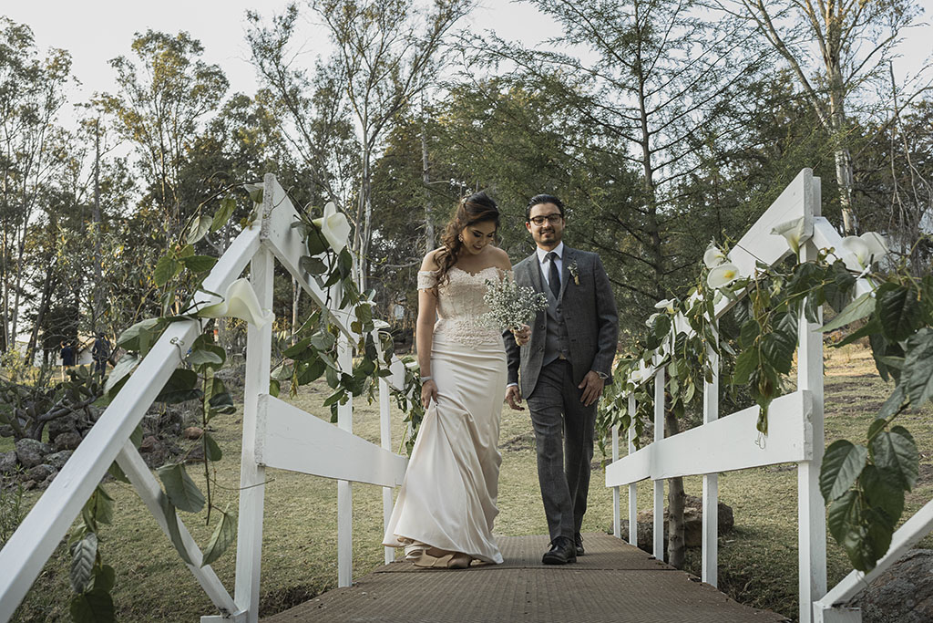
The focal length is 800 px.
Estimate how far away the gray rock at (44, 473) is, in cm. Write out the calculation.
Edge pixels: (26, 479), (58, 468)
Actual size ≈ 32.0 cm
Size in pixels = √((58 − 26)² + (479 − 468)²) = 34 px
Distance from the camera = focal length × actual size / size in pixels = 800 × 32.0 / 34 = 752.9 cm
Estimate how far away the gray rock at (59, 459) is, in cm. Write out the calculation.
Edge pixels: (70, 450), (57, 469)
Actual size ≈ 23.1 cm
Size in pixels = √((70 − 57)² + (469 − 450)²) = 23 px
Distance from the camera = focal length × actual size / size in pixels = 800 × 23.1 / 23 = 803.5 cm
